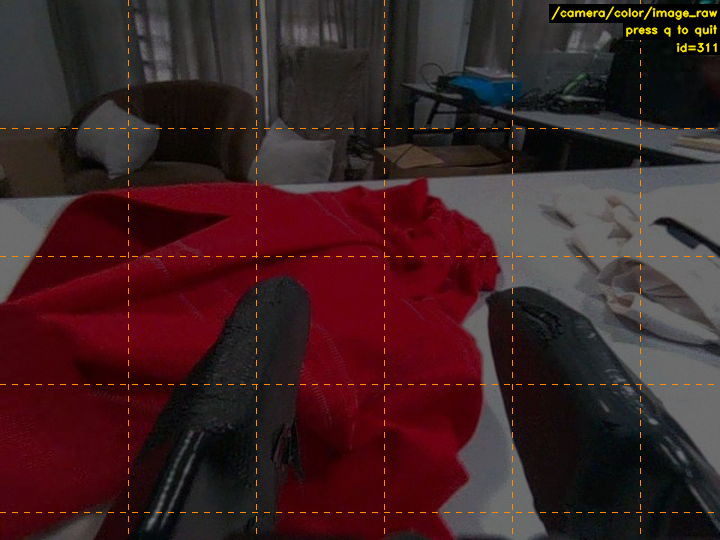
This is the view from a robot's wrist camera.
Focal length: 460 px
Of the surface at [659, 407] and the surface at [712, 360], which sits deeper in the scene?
surface at [712, 360]
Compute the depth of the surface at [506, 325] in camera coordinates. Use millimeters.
90
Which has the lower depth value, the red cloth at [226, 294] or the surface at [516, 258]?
red cloth at [226, 294]
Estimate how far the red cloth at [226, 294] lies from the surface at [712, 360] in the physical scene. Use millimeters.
325
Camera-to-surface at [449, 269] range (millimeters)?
360
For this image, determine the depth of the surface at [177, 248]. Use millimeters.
164
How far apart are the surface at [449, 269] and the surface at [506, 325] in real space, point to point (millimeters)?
274
